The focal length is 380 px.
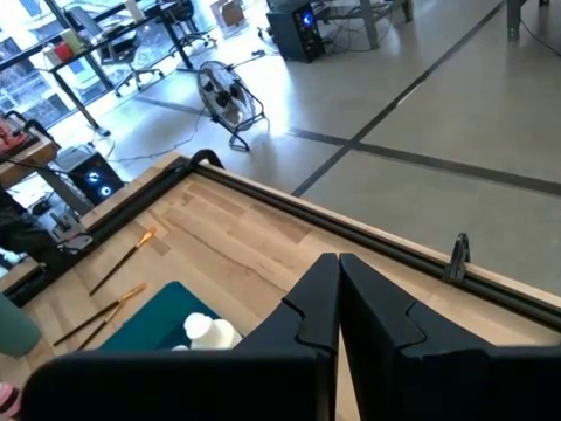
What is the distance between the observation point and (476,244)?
1.500 meters

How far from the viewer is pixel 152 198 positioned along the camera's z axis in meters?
0.960

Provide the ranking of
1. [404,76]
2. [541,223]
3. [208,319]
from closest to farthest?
1. [208,319]
2. [541,223]
3. [404,76]

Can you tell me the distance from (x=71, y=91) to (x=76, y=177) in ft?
7.149

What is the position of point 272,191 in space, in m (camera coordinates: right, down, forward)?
(-0.014, -0.039, 0.779)

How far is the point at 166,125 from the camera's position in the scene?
3.719 m

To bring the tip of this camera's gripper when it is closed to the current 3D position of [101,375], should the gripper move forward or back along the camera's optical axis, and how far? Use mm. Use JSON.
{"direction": "back", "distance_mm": 73}

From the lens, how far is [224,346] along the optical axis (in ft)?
1.268

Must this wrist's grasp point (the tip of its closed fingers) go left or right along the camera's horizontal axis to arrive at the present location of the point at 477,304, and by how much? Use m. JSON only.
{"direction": "right", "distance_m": 0.227}

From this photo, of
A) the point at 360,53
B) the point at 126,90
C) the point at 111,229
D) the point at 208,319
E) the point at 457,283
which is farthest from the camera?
the point at 126,90

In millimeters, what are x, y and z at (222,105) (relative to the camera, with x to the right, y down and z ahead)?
(-406, -743, 2735)

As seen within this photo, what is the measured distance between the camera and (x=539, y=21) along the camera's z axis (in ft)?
8.604

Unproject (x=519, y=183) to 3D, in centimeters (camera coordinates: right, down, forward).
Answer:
(108.8, -12.5, 164.6)

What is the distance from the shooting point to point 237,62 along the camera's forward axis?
14.332 feet

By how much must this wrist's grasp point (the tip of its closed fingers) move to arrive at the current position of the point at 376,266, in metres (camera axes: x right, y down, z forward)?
(0.125, 0.065, 0.449)

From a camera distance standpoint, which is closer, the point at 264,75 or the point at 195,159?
the point at 195,159

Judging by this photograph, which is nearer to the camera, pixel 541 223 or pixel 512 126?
pixel 541 223

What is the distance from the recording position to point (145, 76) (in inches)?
198.97

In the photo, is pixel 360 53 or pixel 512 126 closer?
pixel 512 126

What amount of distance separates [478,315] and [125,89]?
5.416 m

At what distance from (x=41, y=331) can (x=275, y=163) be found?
1.917 m

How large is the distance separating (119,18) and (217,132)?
2086mm

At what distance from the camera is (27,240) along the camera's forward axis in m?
0.800

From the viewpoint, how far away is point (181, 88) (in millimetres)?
4432

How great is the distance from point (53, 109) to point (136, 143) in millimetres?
1307

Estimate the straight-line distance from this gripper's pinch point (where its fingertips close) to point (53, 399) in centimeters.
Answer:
8.2

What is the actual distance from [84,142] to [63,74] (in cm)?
76.9
